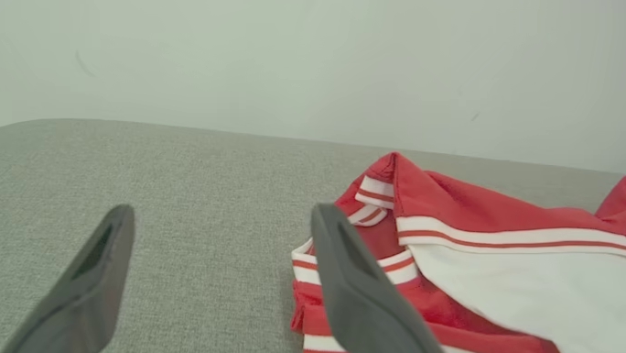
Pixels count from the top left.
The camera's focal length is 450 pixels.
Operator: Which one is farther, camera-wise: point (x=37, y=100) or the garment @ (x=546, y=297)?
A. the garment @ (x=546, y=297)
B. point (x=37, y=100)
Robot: B
